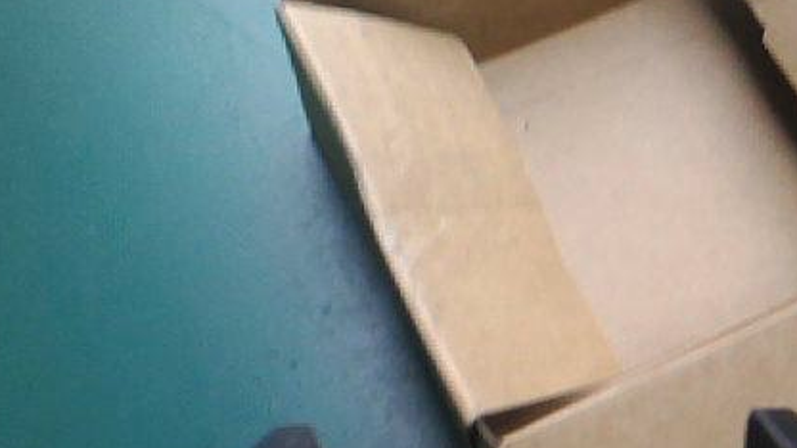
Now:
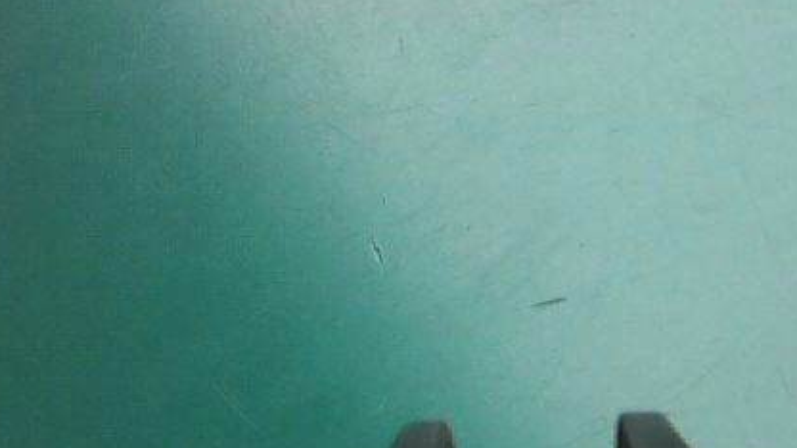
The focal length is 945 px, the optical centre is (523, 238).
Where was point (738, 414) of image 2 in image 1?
out of view
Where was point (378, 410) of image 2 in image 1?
out of view
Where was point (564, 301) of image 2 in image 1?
out of view
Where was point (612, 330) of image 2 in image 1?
out of view
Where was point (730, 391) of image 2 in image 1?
out of view
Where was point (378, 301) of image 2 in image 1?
out of view
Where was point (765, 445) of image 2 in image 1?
out of view
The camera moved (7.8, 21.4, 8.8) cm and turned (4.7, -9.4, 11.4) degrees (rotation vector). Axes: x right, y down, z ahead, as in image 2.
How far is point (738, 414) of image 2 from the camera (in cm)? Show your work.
Match in image 1: out of view, so can't triangulate
Depth by eye ≈ 22.6 cm
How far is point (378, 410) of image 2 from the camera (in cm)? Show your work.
Match in image 1: out of view, so can't triangulate
Depth by eye ≈ 24.0 cm
